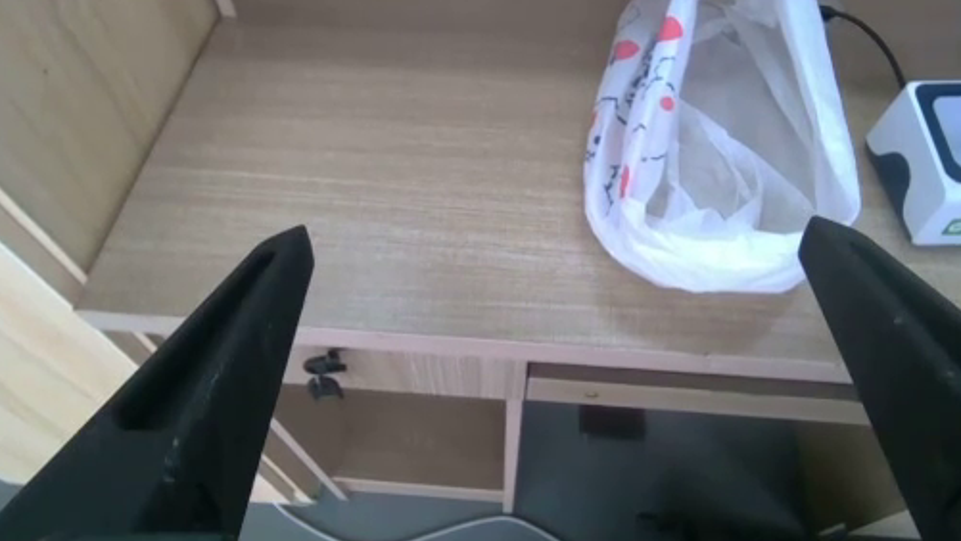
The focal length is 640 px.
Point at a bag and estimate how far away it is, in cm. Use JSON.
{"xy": [718, 156], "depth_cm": 50.6}
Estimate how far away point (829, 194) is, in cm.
41.8
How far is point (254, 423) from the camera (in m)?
0.10
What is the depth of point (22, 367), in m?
0.57
